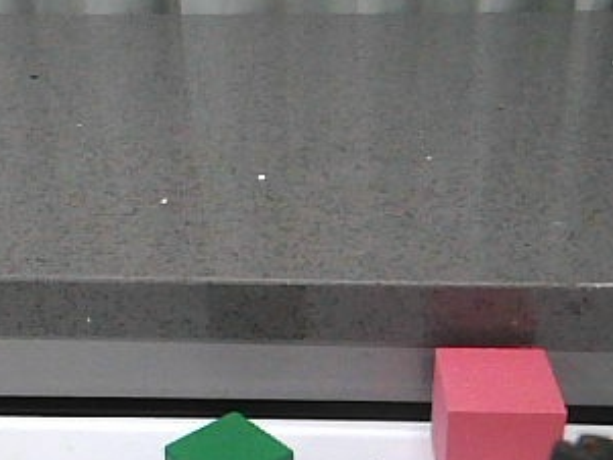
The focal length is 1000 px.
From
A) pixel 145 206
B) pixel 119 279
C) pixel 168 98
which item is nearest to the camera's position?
pixel 119 279

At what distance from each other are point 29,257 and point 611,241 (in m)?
0.347

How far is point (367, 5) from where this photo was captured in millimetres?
1144

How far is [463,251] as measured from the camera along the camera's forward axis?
0.592 m

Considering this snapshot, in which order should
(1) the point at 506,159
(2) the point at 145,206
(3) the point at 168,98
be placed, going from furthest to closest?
(3) the point at 168,98
(1) the point at 506,159
(2) the point at 145,206

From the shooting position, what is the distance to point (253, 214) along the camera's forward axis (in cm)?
64.1

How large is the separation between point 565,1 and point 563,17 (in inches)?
2.56

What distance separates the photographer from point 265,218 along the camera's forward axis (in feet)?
2.082

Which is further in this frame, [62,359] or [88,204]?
[88,204]

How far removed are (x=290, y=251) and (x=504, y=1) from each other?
65.3 cm

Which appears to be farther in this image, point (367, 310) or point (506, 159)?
point (506, 159)

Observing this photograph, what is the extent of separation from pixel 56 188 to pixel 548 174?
0.340 metres

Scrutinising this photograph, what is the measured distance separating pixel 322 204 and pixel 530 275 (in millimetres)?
152

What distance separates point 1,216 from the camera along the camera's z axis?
25.15 inches

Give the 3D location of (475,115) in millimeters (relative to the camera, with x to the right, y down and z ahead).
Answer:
(135, -92, 814)

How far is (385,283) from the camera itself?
0.559 meters

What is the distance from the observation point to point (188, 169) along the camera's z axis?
71.3cm

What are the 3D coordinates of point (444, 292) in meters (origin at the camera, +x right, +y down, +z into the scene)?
(0.077, 0.035, 0.559)

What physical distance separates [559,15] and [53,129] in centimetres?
59.8

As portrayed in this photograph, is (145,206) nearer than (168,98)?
Yes

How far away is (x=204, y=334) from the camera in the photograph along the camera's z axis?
580mm

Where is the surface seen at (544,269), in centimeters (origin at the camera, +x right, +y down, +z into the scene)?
(13.4, 2.3, 57.1)

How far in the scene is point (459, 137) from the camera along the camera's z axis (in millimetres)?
770
